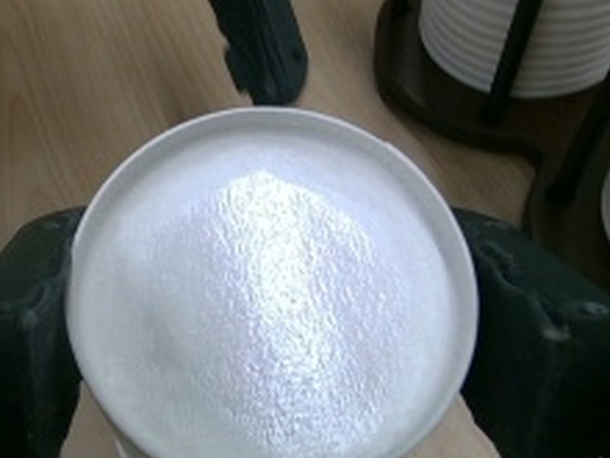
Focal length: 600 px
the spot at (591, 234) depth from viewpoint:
20.1 cm
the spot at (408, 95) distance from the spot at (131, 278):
17.6 cm
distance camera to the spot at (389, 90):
24.3 cm
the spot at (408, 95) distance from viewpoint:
23.5 cm
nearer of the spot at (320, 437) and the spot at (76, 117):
the spot at (320, 437)
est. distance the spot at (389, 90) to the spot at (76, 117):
13.5 cm
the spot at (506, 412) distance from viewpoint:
8.2 cm
